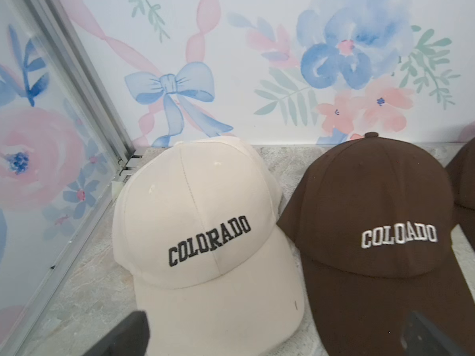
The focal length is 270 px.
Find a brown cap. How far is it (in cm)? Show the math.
Location: (365, 219)
Endpoints: (306, 288), (450, 244)
Apparent size = sqrt((450 - 306)^2 + (288 - 244)^2) = 151 px
True size ≈ 15.0 cm
Distance = focal length * true size / apparent size = 270 * 15.0 / 151 = 26.8 cm
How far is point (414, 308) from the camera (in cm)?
22.9
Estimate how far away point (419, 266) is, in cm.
24.3
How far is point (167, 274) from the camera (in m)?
0.27
